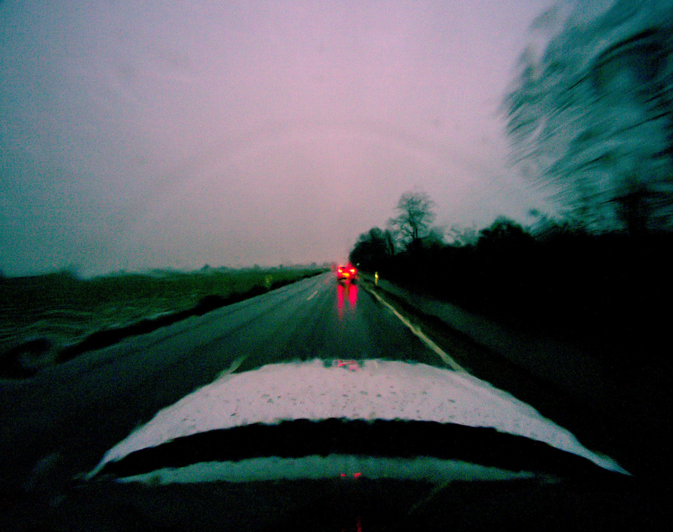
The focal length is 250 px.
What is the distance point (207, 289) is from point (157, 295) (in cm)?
790

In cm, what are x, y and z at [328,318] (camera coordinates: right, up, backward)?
(-38, -158, -744)

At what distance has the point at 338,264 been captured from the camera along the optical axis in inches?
895

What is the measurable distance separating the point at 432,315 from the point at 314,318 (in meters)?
3.87

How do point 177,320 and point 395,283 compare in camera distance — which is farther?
point 395,283

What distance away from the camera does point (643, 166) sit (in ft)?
17.9

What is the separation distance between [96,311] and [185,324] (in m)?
15.2

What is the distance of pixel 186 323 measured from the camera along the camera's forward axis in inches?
317

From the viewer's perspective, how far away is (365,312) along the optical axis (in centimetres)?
813

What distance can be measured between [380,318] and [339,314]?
1.42 metres

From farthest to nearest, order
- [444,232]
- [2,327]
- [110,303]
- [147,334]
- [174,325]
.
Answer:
1. [444,232]
2. [110,303]
3. [2,327]
4. [174,325]
5. [147,334]

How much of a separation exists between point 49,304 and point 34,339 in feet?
65.1

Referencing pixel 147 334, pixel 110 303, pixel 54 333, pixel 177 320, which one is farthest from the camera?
pixel 110 303

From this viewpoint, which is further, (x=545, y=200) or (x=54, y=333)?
(x=54, y=333)

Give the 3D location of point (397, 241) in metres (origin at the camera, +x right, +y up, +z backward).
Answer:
(8.61, 3.43, -38.56)

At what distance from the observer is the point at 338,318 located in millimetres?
7157

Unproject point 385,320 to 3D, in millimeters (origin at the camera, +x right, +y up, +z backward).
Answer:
(1195, -1496, -6761)

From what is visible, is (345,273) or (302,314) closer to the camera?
(302,314)

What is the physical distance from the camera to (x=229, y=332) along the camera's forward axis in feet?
20.8

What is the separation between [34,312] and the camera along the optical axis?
57.7 feet

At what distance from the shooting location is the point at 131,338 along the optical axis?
6.62 metres

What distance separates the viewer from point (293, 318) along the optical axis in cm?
729

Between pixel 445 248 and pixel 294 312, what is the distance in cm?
4002
